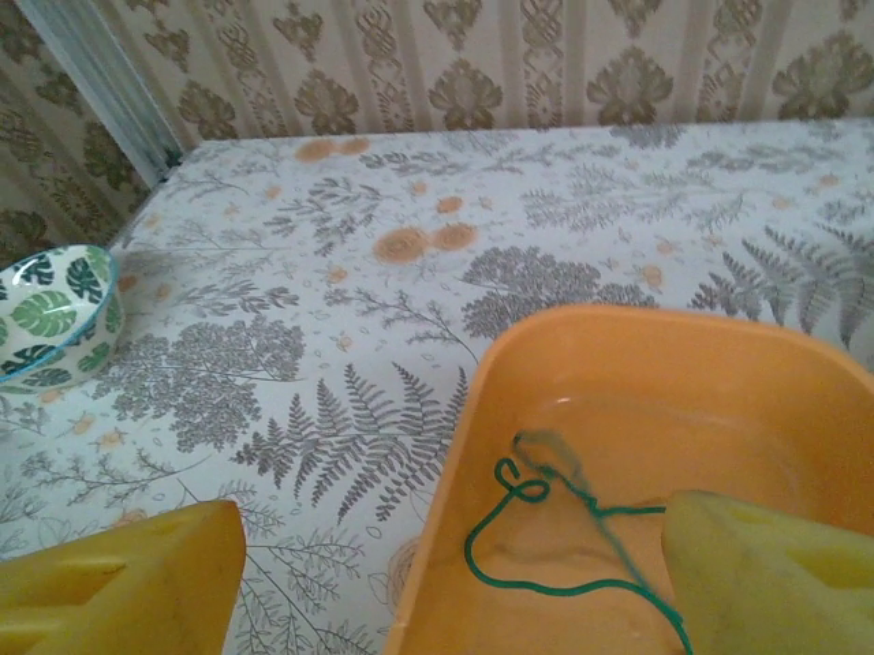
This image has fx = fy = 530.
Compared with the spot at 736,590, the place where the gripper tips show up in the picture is higher.
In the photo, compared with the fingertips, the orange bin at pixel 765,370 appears higher.
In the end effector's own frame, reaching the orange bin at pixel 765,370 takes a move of 14.2 cm right, 4.8 cm down and 13.5 cm forward.
